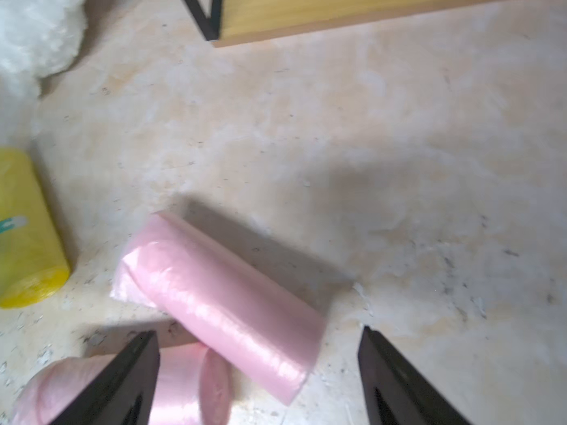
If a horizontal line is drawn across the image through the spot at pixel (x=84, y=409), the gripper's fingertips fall above it.
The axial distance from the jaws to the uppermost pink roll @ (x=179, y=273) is 6.7 cm.
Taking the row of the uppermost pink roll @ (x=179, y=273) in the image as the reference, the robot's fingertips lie below it.
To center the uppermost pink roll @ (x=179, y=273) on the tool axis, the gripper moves 4.9 cm to the left and 3.1 cm down.
